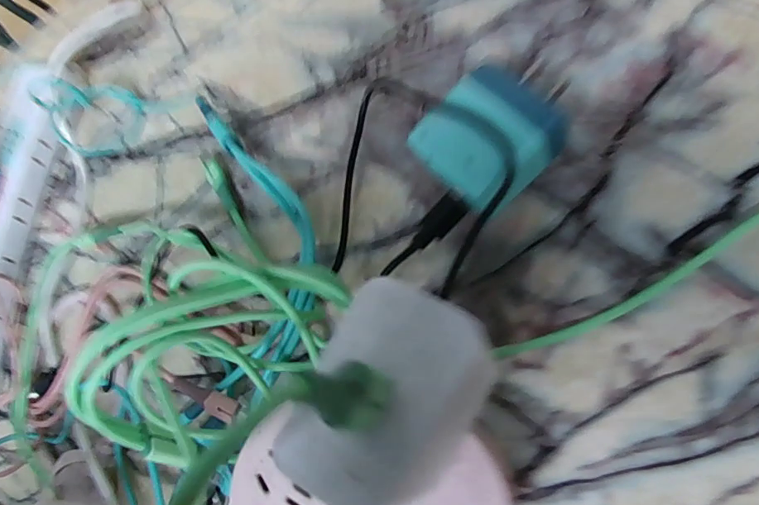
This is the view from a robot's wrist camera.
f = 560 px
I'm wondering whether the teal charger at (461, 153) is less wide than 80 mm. Yes
